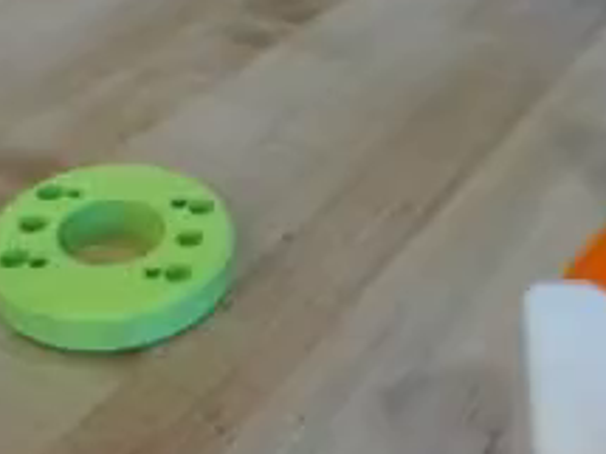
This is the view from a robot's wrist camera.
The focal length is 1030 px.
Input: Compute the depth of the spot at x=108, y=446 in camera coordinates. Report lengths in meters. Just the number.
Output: 0.352
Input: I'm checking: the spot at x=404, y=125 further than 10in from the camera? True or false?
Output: true
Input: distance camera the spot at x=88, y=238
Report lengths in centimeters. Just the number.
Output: 42.1
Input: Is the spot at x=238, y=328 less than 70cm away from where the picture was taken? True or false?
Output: true
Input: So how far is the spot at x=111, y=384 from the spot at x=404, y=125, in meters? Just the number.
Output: 0.195
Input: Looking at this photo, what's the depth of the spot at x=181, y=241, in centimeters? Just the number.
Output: 40.5
